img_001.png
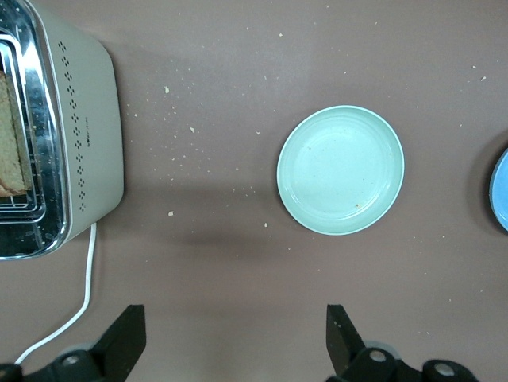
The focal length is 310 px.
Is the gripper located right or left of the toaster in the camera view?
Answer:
Right.
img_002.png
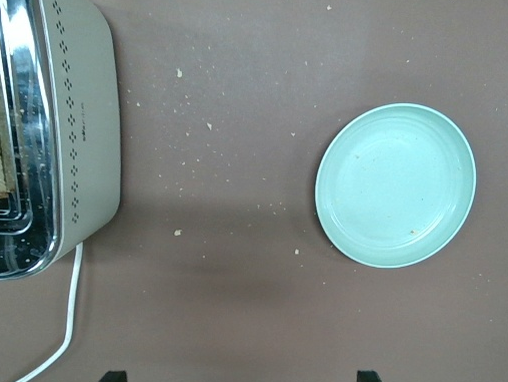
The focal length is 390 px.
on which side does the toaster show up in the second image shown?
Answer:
Left.
